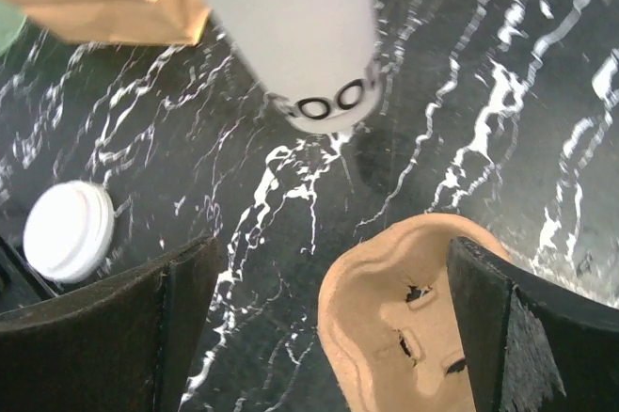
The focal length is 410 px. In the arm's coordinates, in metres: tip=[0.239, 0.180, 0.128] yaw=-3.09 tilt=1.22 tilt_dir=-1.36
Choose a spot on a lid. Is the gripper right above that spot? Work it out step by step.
Lid: pixel (70, 220)
Spot straight below the gripper: (392, 271)
Error right in the picture ≈ -0.298 m
Error up in the picture ≈ 0.062 m
Picture right, in the arm's axes = (cos(yaw), sin(yaw)) = (cos(-3.09), sin(-3.09)) = (-0.999, -0.052)
Picture up, in the arm's axes = (-sin(yaw), cos(yaw)) = (0.052, -0.999)
Move = error right × picture right + error up × picture up = -0.298 × (-0.999, -0.052) + 0.062 × (0.052, -0.999) = (0.301, -0.046) m
Target = tip + move = (0.239, 0.180) + (0.301, -0.046) = (0.540, 0.134) m
Distance to move = √(0.301² + (-0.046)²) = 0.304 m
Lined up (within 0.02 m)? 0.304 ≥ 0.02, so no
